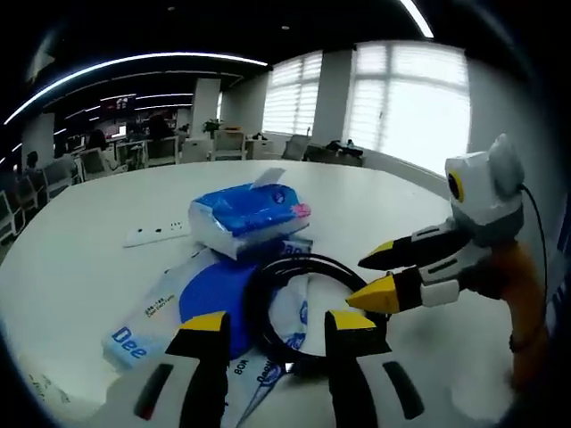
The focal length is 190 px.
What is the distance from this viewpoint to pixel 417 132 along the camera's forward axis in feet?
4.947

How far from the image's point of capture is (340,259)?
0.250 metres

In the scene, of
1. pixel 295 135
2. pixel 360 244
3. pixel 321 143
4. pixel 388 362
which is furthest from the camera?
pixel 321 143

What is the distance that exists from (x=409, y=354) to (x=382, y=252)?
0.114 metres

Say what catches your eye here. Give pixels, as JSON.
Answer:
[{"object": "cable coil", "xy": [308, 294]}]

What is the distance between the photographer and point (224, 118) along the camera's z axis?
220.03 inches

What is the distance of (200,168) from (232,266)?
61.1 centimetres

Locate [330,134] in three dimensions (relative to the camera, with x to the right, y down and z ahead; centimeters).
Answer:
(74.2, -143.0, 262.0)

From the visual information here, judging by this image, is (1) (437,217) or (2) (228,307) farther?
(1) (437,217)

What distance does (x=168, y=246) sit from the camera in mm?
221

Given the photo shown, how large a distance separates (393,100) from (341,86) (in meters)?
0.952

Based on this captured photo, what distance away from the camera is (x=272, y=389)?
0.095 meters

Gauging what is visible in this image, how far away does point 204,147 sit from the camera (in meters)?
2.537

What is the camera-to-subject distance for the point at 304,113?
3.069 meters

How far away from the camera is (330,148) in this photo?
2.271m

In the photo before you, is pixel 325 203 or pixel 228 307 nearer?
pixel 228 307

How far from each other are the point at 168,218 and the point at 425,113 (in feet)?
7.896

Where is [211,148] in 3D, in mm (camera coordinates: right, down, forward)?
(-1104, -1200, 2590)
